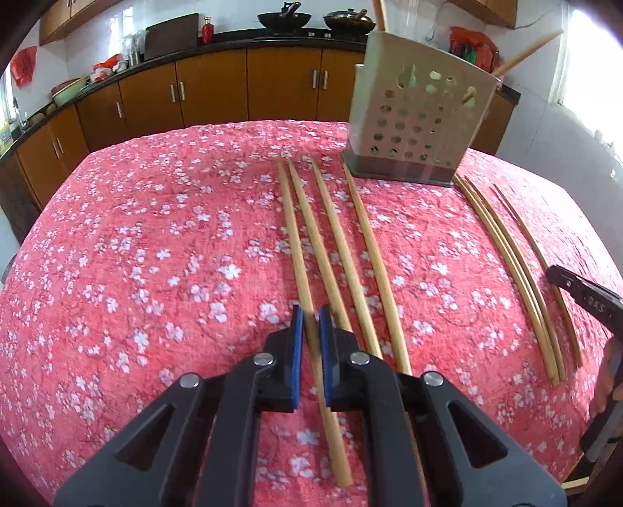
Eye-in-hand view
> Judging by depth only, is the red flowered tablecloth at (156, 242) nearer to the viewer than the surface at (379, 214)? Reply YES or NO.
YES
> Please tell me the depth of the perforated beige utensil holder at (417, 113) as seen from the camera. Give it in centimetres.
About 17.1 cm from the camera.
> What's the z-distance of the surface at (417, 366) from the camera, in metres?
Approximately 0.116 m.
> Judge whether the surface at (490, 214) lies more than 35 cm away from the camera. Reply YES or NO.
NO
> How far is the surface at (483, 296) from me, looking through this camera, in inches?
The depth is 5.8 in.
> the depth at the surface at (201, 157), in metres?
About 0.237 m from the camera.
